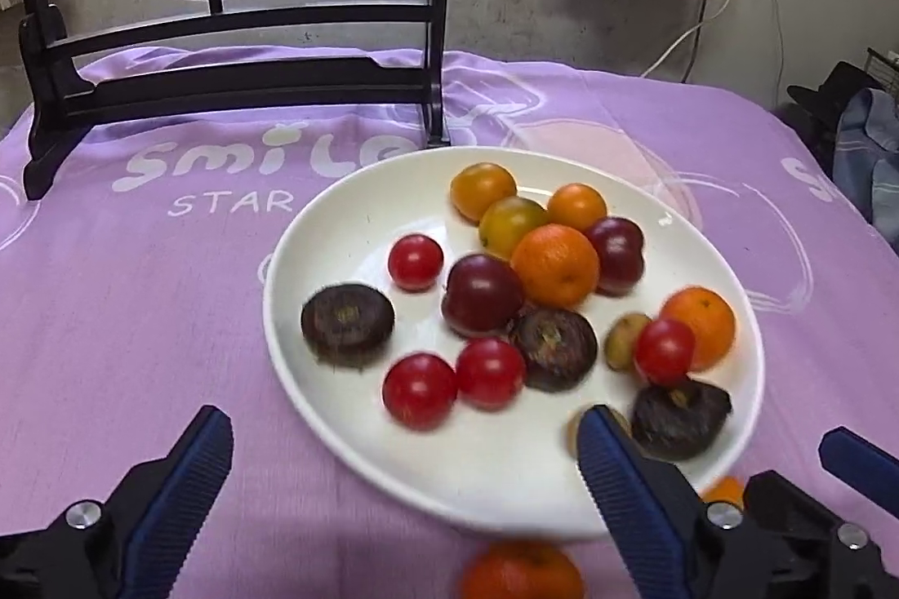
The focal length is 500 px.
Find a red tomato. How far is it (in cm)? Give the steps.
Pixel: (417, 383)
Opposite edges: (402, 423), (436, 356)
Size in pixels = √((436 - 402)² + (423 - 356)²) = 75 px
True size ≈ 3.1 cm
Depth = focal length · true size / size in pixels = 500 · 3.1 / 75 = 20.7 cm
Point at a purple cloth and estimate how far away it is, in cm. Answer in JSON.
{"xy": [32, 350], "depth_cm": 22.7}
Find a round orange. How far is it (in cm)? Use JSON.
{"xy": [694, 306], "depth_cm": 22.0}
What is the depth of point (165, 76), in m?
0.37
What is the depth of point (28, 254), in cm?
28.2
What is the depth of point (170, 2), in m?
0.84
